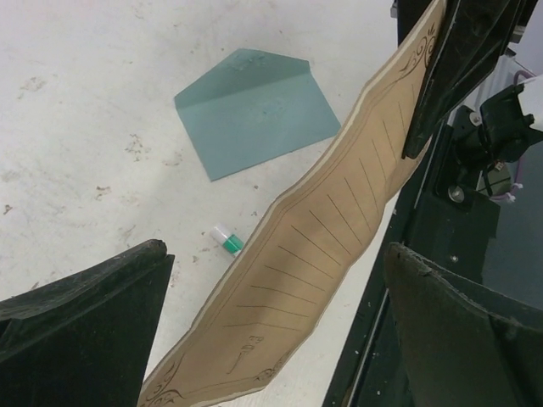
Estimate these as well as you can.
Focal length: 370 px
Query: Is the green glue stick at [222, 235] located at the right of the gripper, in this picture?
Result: No.
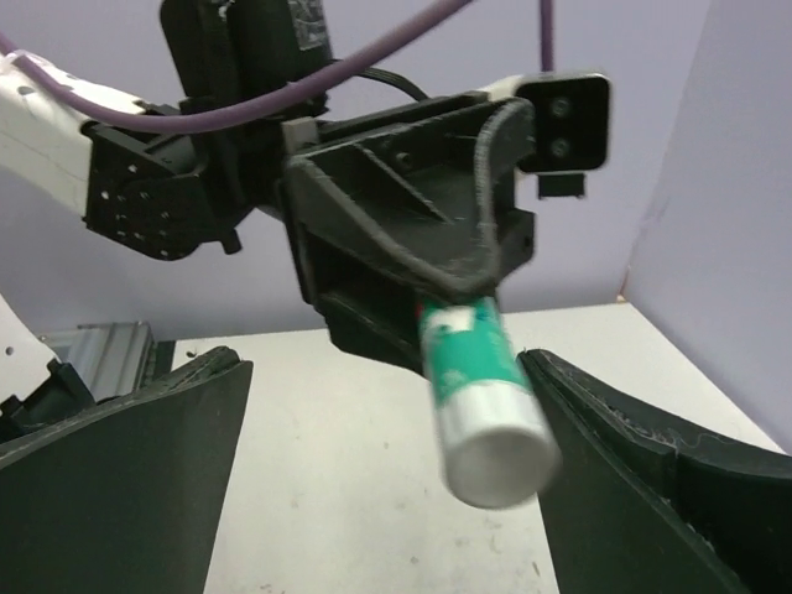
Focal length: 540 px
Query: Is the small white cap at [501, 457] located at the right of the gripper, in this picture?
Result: Yes.
